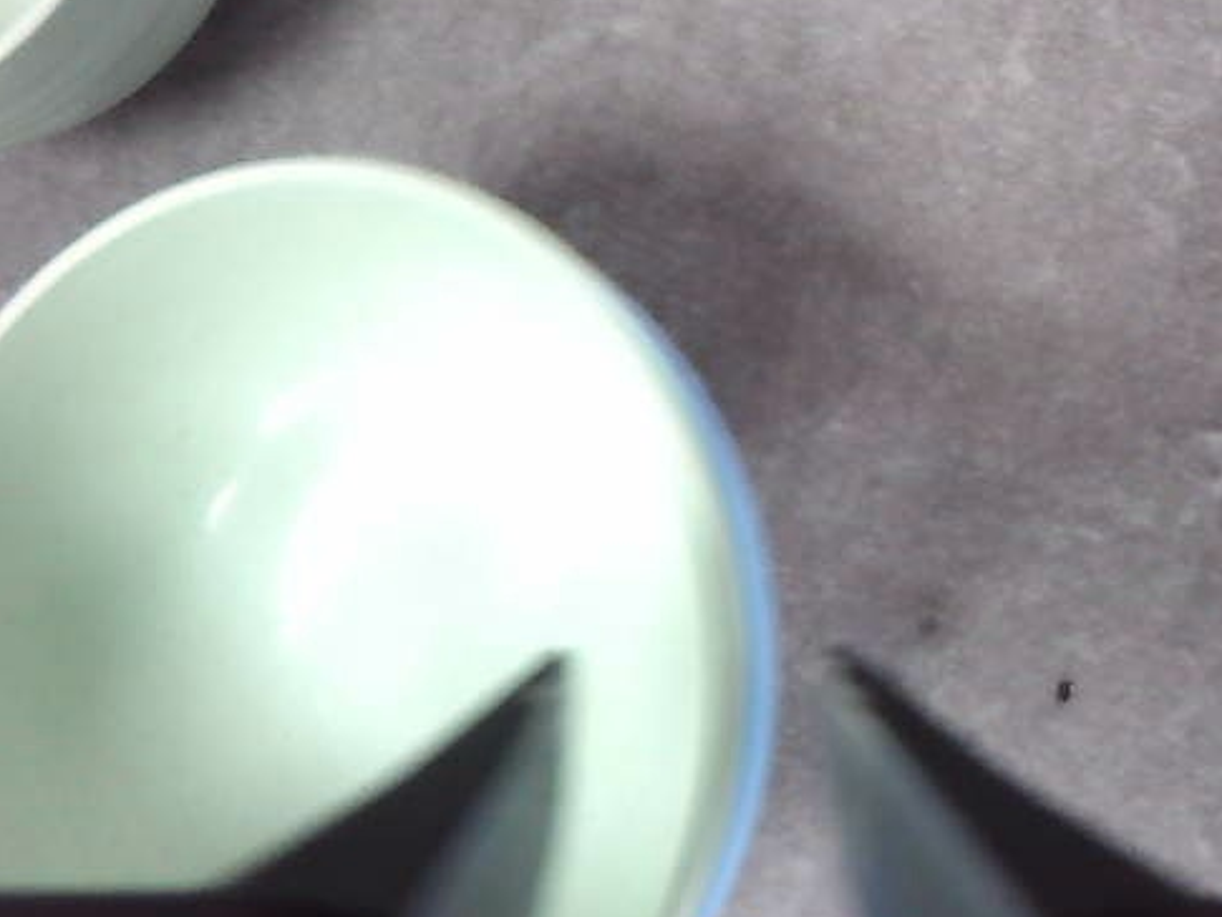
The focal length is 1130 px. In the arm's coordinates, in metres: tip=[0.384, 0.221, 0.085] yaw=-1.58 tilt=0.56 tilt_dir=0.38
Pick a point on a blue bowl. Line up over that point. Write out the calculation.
Blue bowl: at (759, 593)
Spot straight below the gripper: (744, 670)
Offset right in the picture: about 0.003 m
Offset up in the picture: about 0.011 m
Picture right, in the arm's axes = (cos(yaw), sin(yaw)) = (cos(-1.58), sin(-1.58)) = (-0.009, -1.000)
Picture up, in the arm's axes = (-sin(yaw), cos(yaw)) = (1.000, -0.009)
Move = offset right * picture right + offset up * picture up = 0.003 * (-0.009, -1.000) + 0.011 * (1.000, -0.009) = (0.011, -0.003) m
Target = tip + move = (0.384, 0.221) + (0.011, -0.003) = (0.395, 0.218) m
Distance to move = sqrt(0.011^2 + (-0.003)^2) = 0.011 m
Lined up already (within 0.02 m)? 0.011 < 0.02, so yes
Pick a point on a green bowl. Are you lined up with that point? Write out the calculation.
Green bowl: at (301, 565)
Spot straight below the gripper: (744, 670)
Offset right in the picture: about -0.092 m
Offset up in the picture: about 0.016 m
Picture right, in the arm's axes = (cos(yaw), sin(yaw)) = (cos(-1.58), sin(-1.58)) = (-0.009, -1.000)
Picture up, in the arm's axes = (-sin(yaw), cos(yaw)) = (1.000, -0.009)
Move = offset right * picture right + offset up * picture up = -0.092 * (-0.009, -1.000) + 0.016 * (1.000, -0.009) = (0.017, 0.092) m
Target = tip + move = (0.384, 0.221) + (0.017, 0.092) = (0.401, 0.313) m
Distance to move = sqrt(0.017^2 + 0.092^2) = 0.094 m
Lined up (within 0.02 m)? 0.094 >= 0.02, so no
